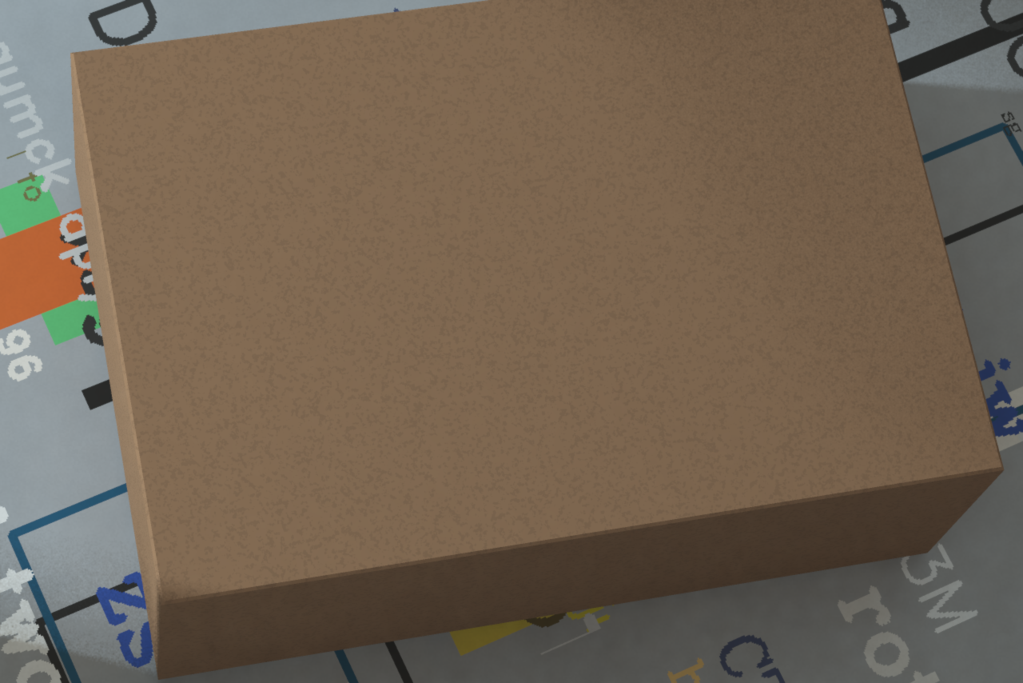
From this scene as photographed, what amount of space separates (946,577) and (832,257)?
0.395 ft

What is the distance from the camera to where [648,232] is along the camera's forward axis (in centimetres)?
82.0

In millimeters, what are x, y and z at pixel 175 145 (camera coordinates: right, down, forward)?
(-93, -54, 812)

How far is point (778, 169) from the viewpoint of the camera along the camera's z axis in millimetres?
831

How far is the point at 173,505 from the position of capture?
2.548 feet

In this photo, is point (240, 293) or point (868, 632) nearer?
point (240, 293)

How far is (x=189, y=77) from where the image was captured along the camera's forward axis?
32.25 inches

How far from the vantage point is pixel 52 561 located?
855mm

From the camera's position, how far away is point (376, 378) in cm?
79.6

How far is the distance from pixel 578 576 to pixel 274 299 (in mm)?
117

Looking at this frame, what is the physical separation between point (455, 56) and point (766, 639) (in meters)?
0.197

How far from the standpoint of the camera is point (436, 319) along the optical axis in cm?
80.3

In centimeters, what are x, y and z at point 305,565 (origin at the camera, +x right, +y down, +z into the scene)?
(-5.4, 5.9, 77.5)

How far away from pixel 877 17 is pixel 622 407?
14.4cm

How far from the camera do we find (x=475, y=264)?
0.810 metres

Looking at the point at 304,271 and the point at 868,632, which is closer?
the point at 304,271

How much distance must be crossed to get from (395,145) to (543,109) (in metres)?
0.044

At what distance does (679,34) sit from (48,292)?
0.672ft

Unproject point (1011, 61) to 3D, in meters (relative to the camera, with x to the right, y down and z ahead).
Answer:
(0.161, -0.090, 0.949)

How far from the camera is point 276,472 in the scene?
783mm
